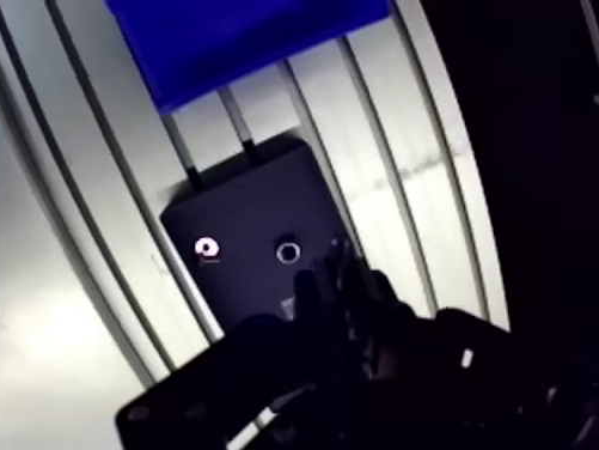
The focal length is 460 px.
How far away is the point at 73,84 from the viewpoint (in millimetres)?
326

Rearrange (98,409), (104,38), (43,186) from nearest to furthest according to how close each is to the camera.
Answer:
(104,38) < (43,186) < (98,409)

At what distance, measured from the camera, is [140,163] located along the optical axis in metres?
0.351

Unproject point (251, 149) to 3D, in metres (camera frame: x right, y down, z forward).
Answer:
(-0.038, -0.061, 0.365)

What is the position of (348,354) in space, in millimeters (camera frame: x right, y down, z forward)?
(12, 32, 109)

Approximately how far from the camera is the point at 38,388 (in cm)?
39.7

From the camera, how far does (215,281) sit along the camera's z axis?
0.379 meters

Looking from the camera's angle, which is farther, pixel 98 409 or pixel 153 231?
pixel 98 409

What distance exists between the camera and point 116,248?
370mm

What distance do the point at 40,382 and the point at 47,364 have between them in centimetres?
2.9

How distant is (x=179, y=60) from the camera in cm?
32.3

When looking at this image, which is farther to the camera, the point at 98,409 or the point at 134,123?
the point at 98,409

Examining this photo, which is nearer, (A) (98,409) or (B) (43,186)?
(B) (43,186)

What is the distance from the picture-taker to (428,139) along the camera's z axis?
1.195 ft

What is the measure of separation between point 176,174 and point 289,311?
0.494 feet

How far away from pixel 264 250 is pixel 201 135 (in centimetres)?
10.6

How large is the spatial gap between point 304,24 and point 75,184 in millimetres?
229

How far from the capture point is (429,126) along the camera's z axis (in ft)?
1.186

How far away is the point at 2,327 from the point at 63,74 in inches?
9.86

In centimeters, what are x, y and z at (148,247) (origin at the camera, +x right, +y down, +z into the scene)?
(-12.7, 1.9, 37.3)

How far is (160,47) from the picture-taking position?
1.017 feet

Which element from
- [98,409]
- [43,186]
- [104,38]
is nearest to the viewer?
[104,38]

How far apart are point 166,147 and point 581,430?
0.332m
